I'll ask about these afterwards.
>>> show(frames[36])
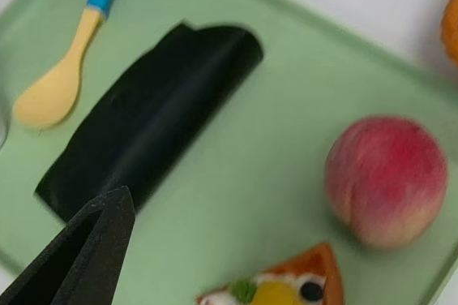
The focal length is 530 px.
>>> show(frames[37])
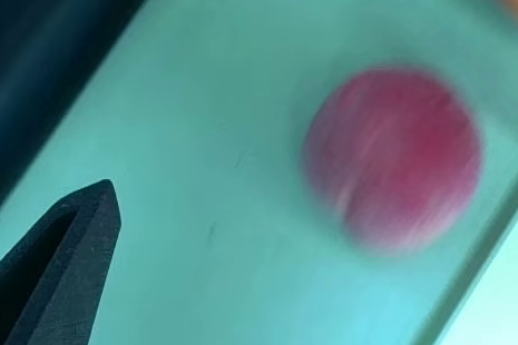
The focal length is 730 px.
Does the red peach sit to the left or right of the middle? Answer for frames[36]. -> right
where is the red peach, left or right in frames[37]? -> right
